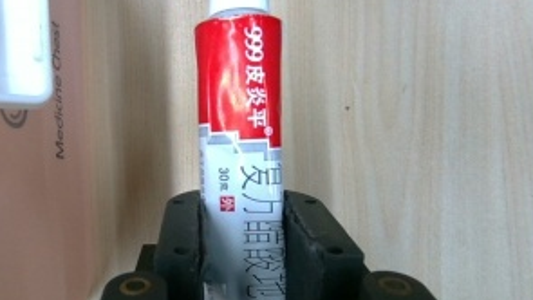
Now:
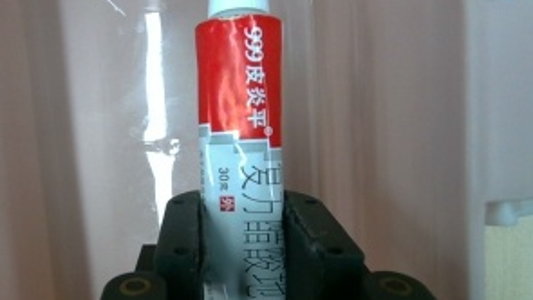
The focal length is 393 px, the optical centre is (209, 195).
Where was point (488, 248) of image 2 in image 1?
hidden
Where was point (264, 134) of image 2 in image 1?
moved
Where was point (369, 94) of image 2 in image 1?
[134, 64]
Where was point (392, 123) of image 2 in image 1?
[156, 92]
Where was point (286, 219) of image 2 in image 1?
on the gripper
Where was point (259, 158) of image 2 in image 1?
moved
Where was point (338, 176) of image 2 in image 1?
[107, 144]
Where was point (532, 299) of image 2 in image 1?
hidden
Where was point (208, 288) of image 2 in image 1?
moved
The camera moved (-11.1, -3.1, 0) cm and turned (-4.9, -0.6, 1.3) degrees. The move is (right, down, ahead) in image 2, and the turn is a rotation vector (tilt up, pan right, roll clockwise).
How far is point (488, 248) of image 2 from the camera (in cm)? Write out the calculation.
Same point in image 1: hidden, so can't triangulate
Estimated depth ≈ 18.6 cm
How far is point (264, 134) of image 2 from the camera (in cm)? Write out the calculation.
Same point in image 1: it moved, so can't triangulate
Estimated depth ≈ 9.3 cm
